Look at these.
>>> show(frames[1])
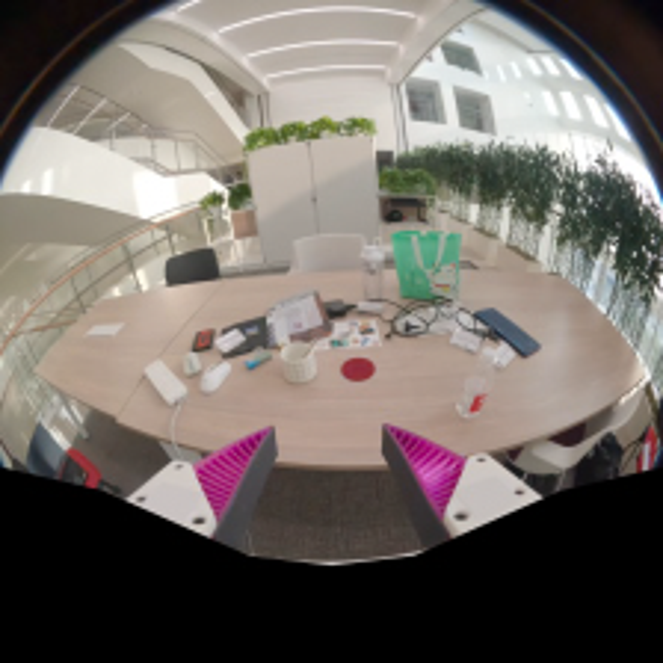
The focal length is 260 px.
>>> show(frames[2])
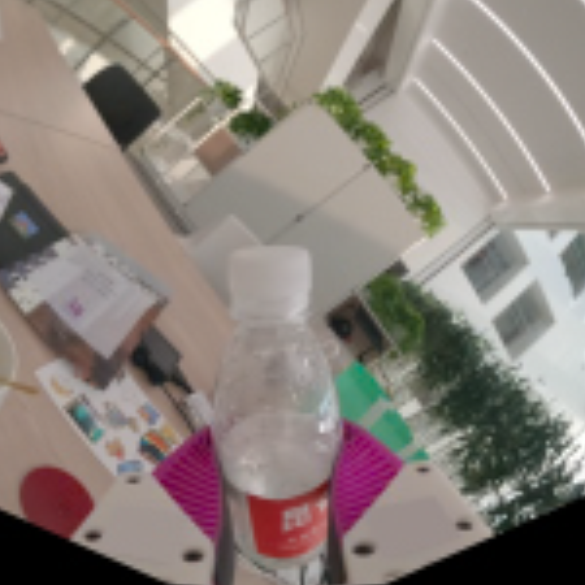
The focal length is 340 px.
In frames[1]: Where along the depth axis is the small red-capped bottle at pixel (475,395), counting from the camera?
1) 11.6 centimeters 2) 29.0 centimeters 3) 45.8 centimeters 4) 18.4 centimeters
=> 3) 45.8 centimeters
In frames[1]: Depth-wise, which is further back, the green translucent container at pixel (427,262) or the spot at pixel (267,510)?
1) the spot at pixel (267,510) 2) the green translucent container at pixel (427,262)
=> 1) the spot at pixel (267,510)
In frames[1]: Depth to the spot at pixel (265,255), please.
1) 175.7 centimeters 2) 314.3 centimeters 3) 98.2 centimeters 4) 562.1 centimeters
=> 2) 314.3 centimeters
